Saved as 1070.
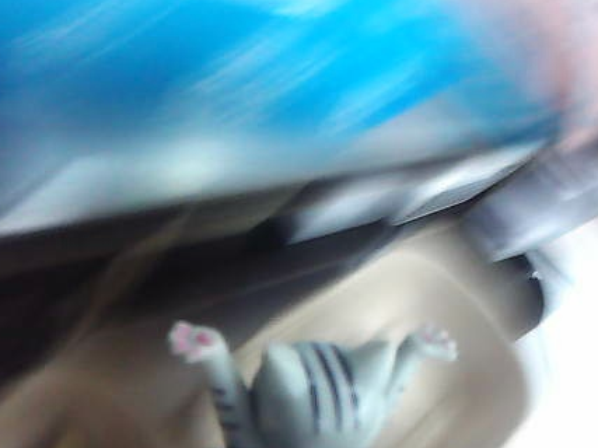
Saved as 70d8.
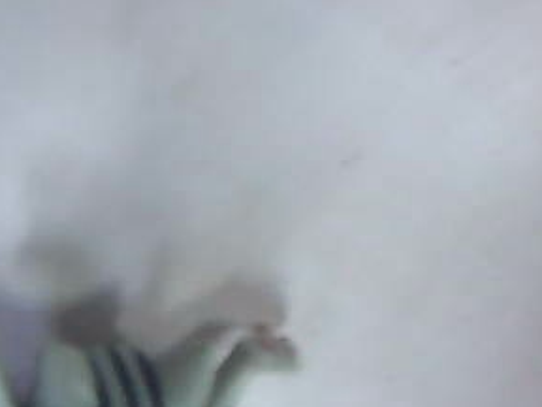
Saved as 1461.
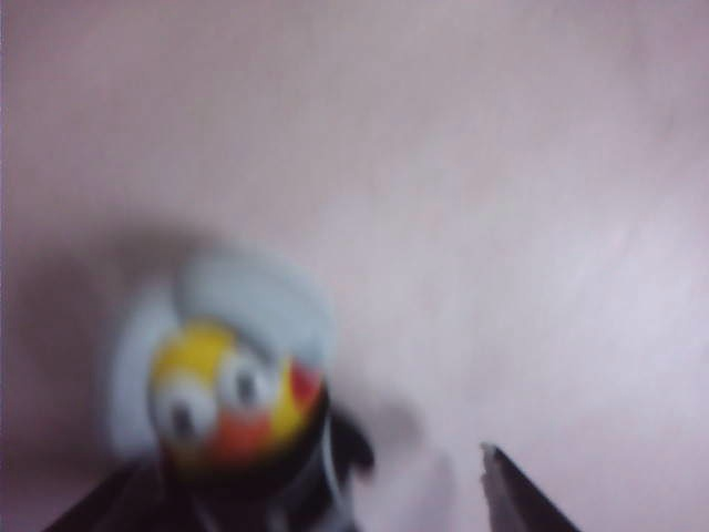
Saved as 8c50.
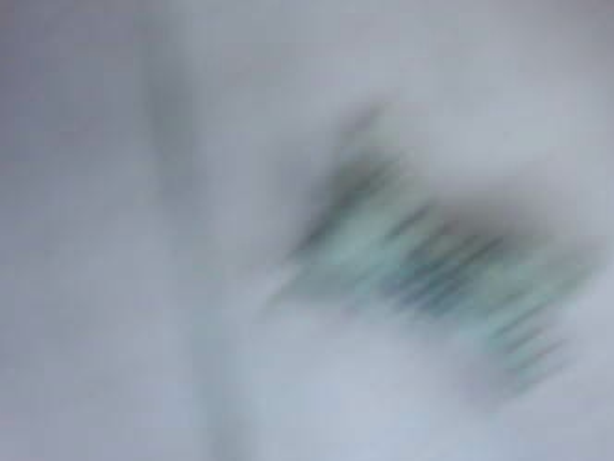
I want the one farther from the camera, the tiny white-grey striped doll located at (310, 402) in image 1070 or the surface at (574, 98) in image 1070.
The surface at (574, 98) in image 1070.
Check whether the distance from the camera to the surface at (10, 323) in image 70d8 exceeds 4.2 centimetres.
Yes.
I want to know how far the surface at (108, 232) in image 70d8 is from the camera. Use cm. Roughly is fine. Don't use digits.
Ten centimetres.
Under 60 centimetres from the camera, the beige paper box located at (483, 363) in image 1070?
Yes.
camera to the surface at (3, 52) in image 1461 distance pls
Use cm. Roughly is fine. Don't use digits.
Nine centimetres.
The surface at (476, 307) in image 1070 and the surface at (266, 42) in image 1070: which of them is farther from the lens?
The surface at (476, 307) in image 1070.
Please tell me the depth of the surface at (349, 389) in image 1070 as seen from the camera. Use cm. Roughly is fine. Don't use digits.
Nine centimetres.
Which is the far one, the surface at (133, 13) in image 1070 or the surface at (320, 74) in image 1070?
The surface at (320, 74) in image 1070.
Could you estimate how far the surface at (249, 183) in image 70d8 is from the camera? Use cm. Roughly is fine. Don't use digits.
Ten centimetres.
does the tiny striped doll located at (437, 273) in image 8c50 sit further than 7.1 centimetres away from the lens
Yes.
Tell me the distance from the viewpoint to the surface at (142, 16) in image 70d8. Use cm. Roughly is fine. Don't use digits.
Nine centimetres.
